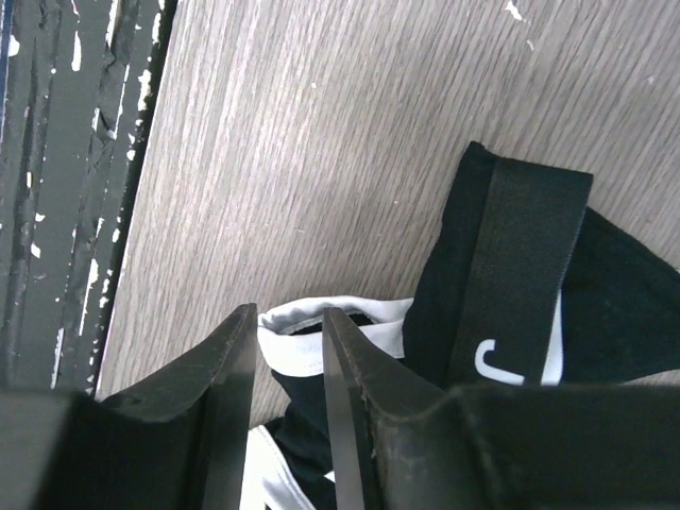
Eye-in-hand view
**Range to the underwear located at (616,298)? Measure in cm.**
approx. 17.5 centimetres

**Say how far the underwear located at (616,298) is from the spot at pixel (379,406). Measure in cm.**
approx. 14.3 centimetres

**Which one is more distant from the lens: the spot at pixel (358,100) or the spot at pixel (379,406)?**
the spot at pixel (358,100)

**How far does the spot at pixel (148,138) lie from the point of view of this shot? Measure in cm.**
approx. 18.0 centimetres

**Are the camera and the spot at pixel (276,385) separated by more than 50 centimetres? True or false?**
false

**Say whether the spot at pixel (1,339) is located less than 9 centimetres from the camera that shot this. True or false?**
false

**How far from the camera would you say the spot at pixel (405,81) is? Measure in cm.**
approx. 16.9 centimetres

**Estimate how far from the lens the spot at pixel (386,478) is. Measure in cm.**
approx. 5.7 centimetres

